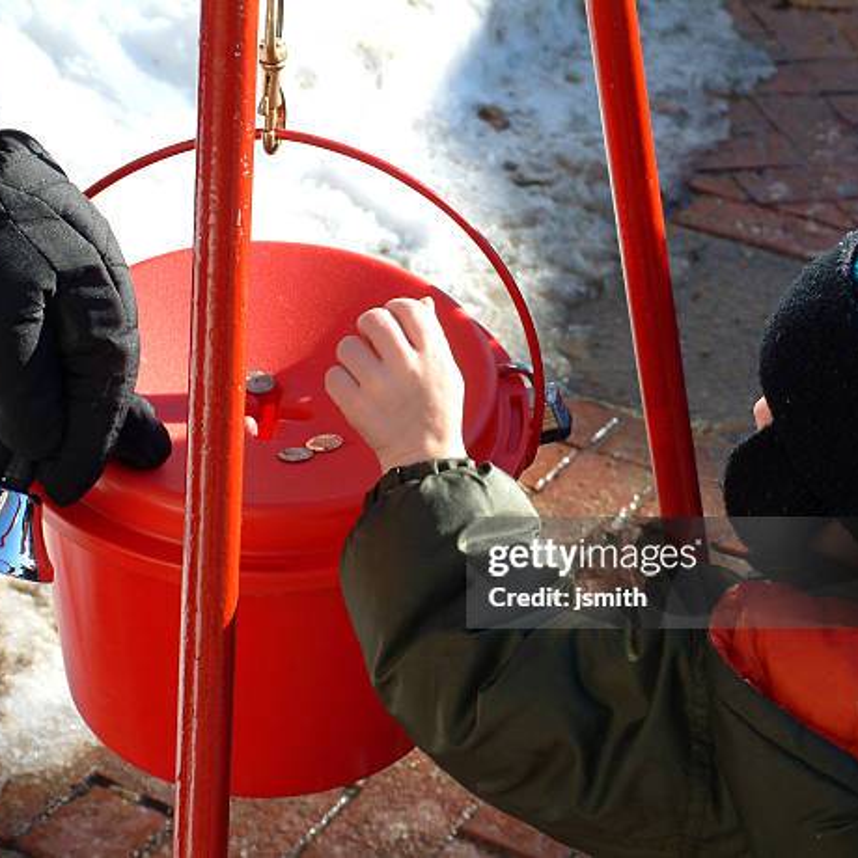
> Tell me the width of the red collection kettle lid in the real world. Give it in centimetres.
Roughly 21 cm.
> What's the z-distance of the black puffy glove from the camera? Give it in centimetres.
Roughly 117 cm.
